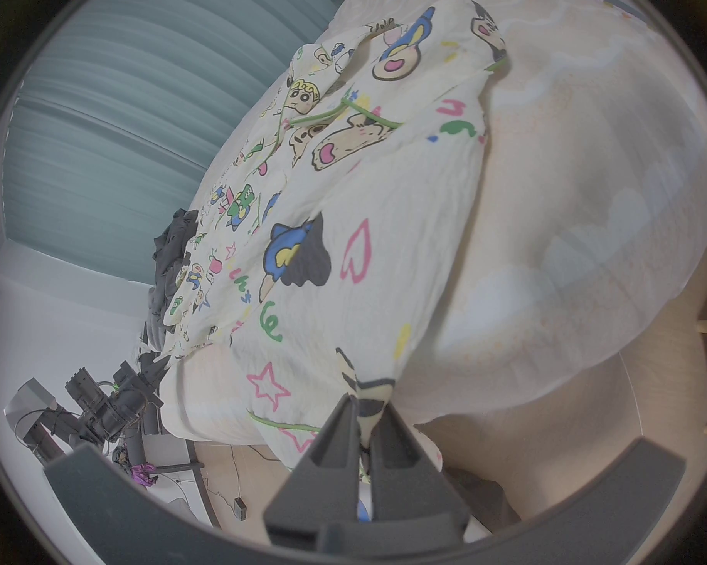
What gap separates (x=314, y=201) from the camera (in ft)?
0.31

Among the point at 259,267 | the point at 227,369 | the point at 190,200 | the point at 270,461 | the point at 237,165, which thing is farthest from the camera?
the point at 190,200

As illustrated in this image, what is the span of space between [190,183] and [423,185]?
6.373 ft

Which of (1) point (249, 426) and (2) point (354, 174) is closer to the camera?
(2) point (354, 174)

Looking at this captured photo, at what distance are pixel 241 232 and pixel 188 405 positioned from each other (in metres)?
0.30

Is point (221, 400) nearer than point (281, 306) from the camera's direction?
No

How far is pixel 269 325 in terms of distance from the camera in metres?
0.10

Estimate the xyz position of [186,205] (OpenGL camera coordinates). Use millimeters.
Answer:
(-1481, 685, -1397)

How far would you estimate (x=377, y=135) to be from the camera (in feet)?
0.28

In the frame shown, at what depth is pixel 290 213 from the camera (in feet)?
0.33

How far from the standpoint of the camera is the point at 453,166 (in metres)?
0.06

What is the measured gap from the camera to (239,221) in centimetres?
18.6

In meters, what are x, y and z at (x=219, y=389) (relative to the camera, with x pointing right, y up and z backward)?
(-0.130, -0.102, -0.157)

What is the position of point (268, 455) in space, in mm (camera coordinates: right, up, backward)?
(-382, -766, -668)

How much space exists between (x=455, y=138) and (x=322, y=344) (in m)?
0.10

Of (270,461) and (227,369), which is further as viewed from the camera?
(270,461)

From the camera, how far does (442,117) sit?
62mm

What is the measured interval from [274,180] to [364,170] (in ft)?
0.37

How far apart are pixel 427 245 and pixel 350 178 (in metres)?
0.04

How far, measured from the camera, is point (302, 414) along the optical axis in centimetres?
8.9

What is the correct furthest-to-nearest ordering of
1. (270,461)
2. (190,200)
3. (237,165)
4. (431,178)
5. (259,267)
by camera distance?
(190,200), (270,461), (237,165), (259,267), (431,178)

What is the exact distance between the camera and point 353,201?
78 mm

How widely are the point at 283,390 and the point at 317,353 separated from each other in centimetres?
3.5
